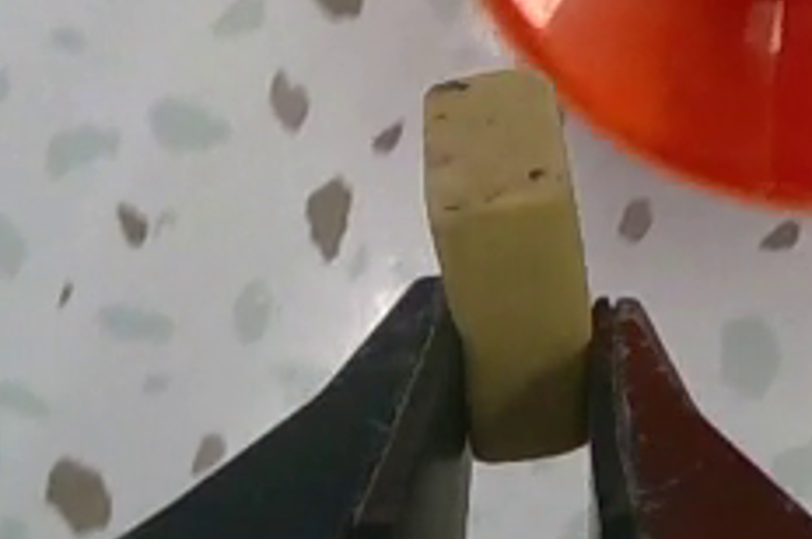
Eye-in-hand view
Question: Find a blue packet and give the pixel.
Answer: I can't see the blue packet here.

